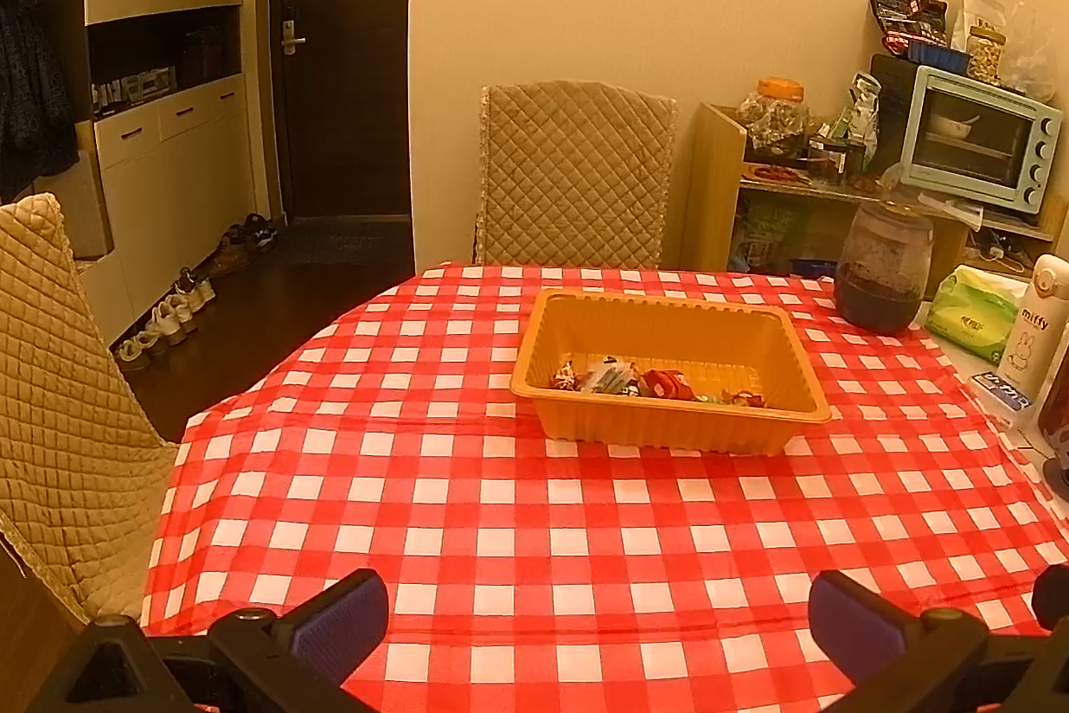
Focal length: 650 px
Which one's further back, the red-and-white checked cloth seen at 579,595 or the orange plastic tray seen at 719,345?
the orange plastic tray
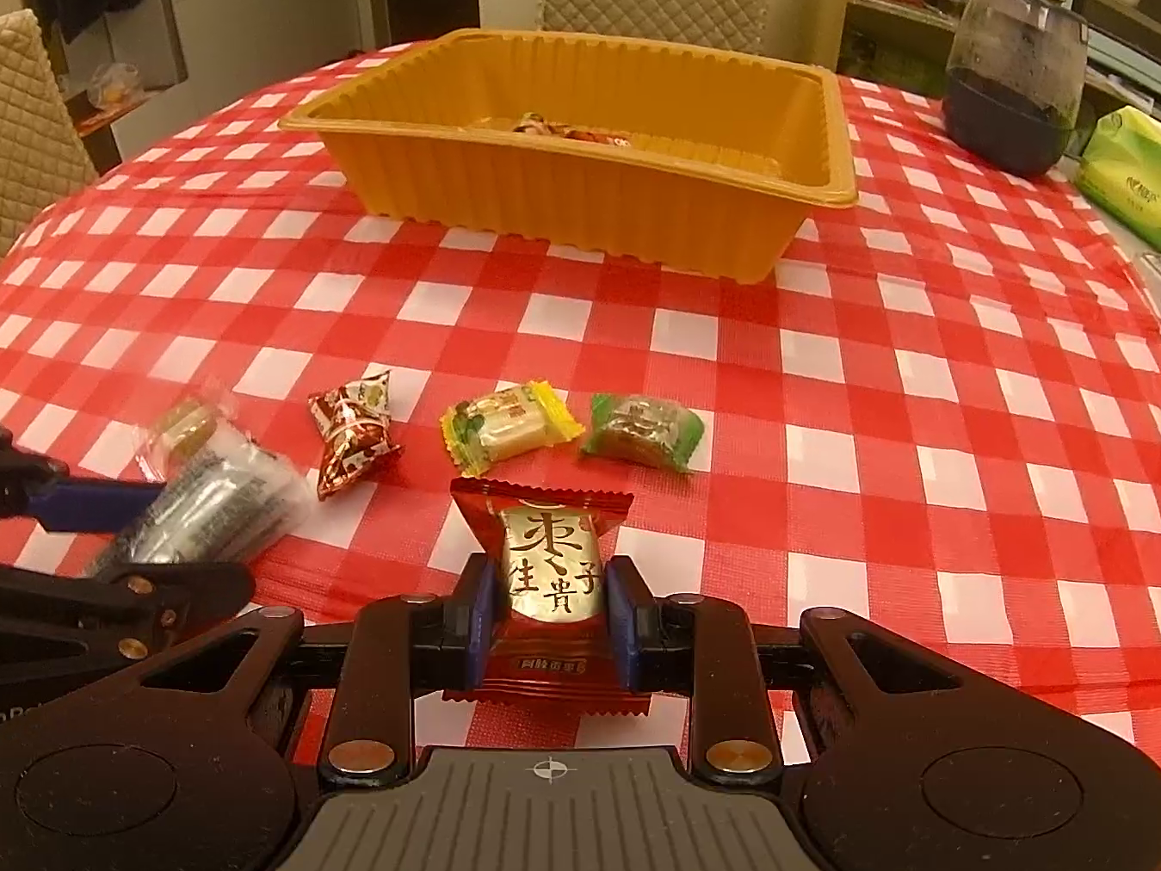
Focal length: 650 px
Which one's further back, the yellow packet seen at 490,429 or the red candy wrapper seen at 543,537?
the yellow packet
